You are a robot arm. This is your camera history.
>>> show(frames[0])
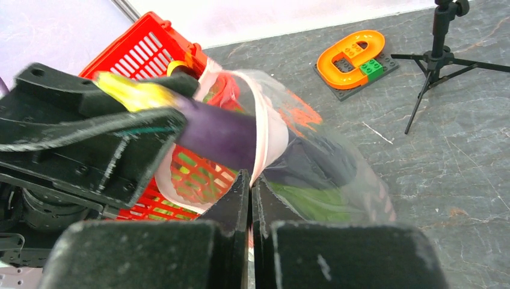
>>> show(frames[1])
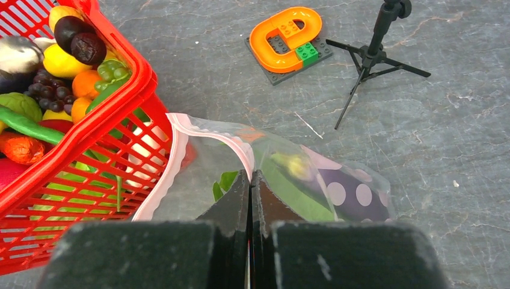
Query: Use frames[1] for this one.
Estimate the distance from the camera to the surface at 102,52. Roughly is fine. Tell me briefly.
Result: The camera is 17 in from the surface at 102,52.
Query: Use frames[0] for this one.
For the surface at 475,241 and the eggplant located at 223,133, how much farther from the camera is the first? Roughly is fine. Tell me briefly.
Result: About 7 in further away.
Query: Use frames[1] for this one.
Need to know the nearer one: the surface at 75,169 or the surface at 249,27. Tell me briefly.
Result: The nearer one is the surface at 75,169.
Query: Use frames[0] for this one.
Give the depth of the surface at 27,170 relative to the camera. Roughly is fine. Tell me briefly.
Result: That's 6 in.
